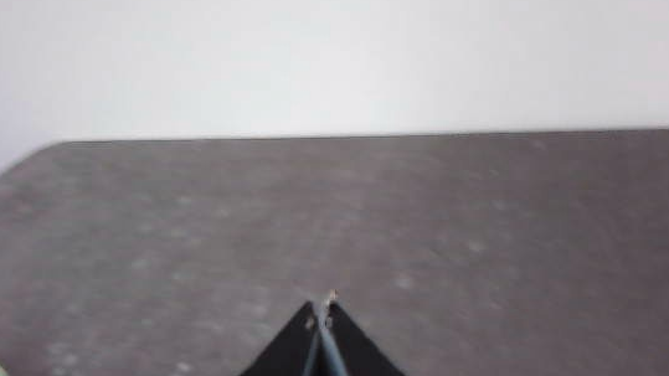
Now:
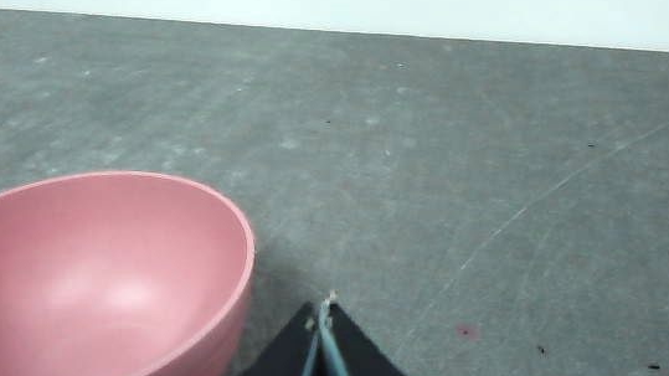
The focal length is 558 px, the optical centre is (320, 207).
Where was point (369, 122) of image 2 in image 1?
[473, 249]
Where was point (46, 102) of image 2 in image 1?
[198, 250]
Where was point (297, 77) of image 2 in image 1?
[400, 198]
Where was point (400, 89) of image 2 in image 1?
[497, 204]
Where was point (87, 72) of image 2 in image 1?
[223, 211]
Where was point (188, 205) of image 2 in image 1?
out of view
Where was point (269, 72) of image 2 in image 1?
[375, 194]
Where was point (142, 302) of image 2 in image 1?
out of view
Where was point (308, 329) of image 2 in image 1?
on the gripper
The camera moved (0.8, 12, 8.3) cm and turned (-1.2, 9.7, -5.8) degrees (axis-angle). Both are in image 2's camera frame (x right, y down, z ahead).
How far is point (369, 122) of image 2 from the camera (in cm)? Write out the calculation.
Match in image 1: (473, 249)
Lens distortion: small
With the camera's turn undone = (473, 249) rotated by (1.2, -9.7, 5.8) degrees = (371, 246)
Disparity in y = 246 - 122 = 124 px
Pixels from centre = 246 - 207 = 39 px
Depth = (focal length * move down - pixels from centre * move ahead) / disparity = (558 * 12 - 39 * 8.3) / 124 = (6696 - 323.7) / 124 = 6372.3 / 124 = 51.4 cm
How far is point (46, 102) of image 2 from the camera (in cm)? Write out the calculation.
Match in image 1: (198, 250)
Lens distortion: small
With the camera's turn undone = (198, 250) rotated by (1.2, -9.7, 5.8) degrees = (91, 222)
Disparity in y = 222 - 102 = 120 px
Pixels from centre = 222 - 207 = 15 px
Depth = (focal length * move down - pixels from centre * move ahead) / disparity = (558 * 12 - 15 * 8.3) / 120 = (6696 - 124.5) / 120 = 6571.5 / 120 = 54.8 cm
